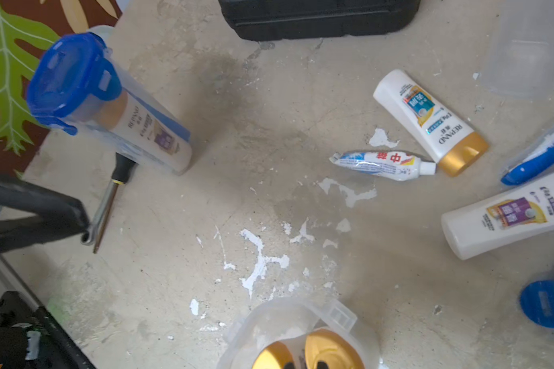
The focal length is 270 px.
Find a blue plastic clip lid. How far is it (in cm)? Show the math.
Location: (75, 73)
Endpoints: (34, 115), (108, 50)
Size in the image = sqrt((108 - 34)^2 + (115 - 50)^2) = 98 px
Actual size ≈ 8.6 cm
Depth = focal length * actual size / size in the image = 270 * 8.6 / 98 = 23.7 cm
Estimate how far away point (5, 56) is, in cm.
45.5
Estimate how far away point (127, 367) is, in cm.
32.1
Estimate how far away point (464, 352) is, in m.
0.225
